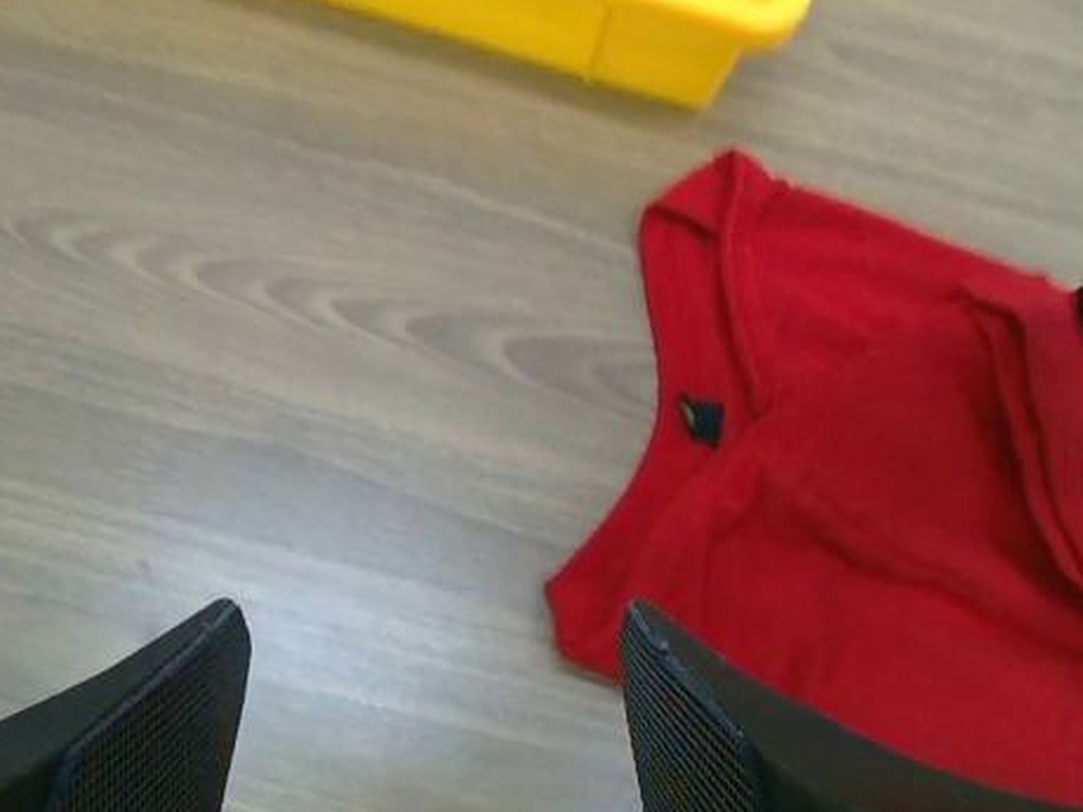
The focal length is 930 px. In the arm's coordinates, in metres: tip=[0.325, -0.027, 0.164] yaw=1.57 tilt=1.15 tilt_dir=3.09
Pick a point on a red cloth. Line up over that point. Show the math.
Red cloth: pixel (893, 542)
Spot straight below the gripper: (393, 691)
Gap right in the picture ≈ 0.164 m
Gap up in the picture ≈ 0.048 m
Picture right, in the arm's axes = (cos(yaw), sin(yaw)) = (cos(1.57), sin(1.57)) = (0.001, 1.000)
Picture up, in the arm's axes = (-sin(yaw), cos(yaw)) = (-1.000, 0.001)
Move = gap right · picture right + gap up · picture up = 0.164 · (0.001, 1.000) + 0.048 · (-1.000, 0.001) = (-0.048, 0.164) m
Target = tip + move = (0.325, -0.027) + (-0.048, 0.164) = (0.277, 0.137) m
Distance to move = √((-0.048)² + 0.164²) = 0.171 m
Lined up before moving (within 0.02 m)? 0.171 ≥ 0.02, so no
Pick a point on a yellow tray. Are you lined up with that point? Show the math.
Yellow tray: pixel (641, 12)
Spot straight below the gripper: (393, 691)
Gap right in the picture ≈ 0.078 m
Gap up in the picture ≈ 0.226 m
Picture right, in the arm's axes = (cos(yaw), sin(yaw)) = (cos(1.57), sin(1.57)) = (0.001, 1.000)
Picture up, in the arm's axes = (-sin(yaw), cos(yaw)) = (-1.000, 0.001)
Move = gap right · picture right + gap up · picture up = 0.078 · (0.001, 1.000) + 0.226 · (-1.000, 0.001) = (-0.226, 0.078) m
Target = tip + move = (0.325, -0.027) + (-0.226, 0.078) = (0.099, 0.051) m
Distance to move = √((-0.226)² + 0.078²) = 0.239 m
Lined up (within 0.02 m)? 0.239 ≥ 0.02, so no
